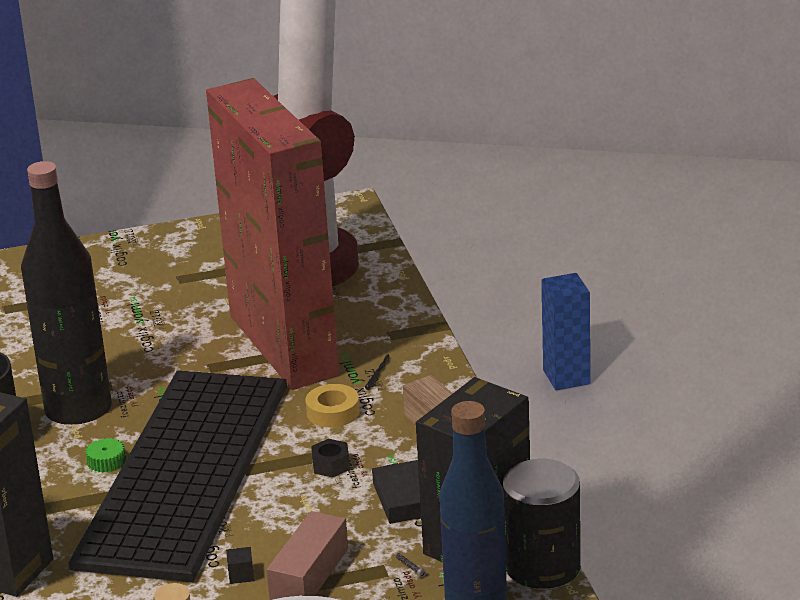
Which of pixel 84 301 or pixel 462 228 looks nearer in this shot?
pixel 84 301

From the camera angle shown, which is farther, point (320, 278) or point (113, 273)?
point (113, 273)

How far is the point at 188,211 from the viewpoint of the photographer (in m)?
4.637

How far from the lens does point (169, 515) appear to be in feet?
7.224

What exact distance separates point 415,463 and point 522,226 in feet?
7.507

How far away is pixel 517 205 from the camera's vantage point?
4.583 m

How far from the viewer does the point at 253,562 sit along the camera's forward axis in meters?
2.152

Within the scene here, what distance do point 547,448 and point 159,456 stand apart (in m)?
1.595

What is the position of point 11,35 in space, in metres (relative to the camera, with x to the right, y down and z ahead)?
(-0.682, -0.465, 3.770)

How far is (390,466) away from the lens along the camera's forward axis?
7.374 feet

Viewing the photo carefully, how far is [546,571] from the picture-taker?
6.803 ft

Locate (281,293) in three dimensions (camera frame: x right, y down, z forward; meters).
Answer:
(-0.130, -0.007, 2.361)

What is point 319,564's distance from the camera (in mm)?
2099

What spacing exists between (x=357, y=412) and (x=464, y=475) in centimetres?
41.3

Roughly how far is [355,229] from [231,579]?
72.7 centimetres

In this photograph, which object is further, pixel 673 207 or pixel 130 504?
pixel 673 207

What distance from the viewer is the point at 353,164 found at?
4.789m
